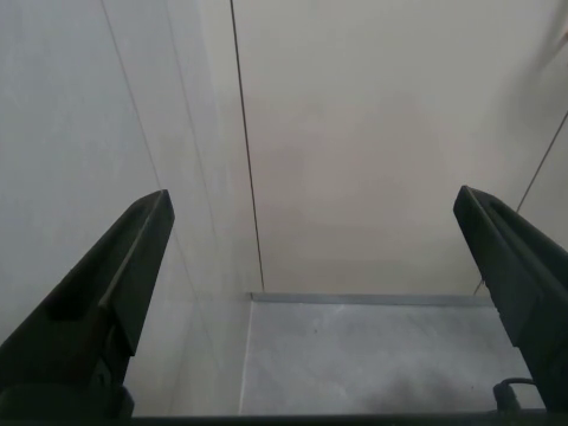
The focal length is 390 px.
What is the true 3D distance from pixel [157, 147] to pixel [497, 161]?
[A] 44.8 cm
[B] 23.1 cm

A

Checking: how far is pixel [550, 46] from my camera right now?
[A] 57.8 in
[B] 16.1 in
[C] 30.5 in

B

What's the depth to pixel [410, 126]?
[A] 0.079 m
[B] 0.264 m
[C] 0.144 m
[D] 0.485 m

D

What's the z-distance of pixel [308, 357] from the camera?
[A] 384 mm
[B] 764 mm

B

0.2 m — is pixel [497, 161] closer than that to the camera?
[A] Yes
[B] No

B

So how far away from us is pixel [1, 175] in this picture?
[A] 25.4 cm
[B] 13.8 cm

B

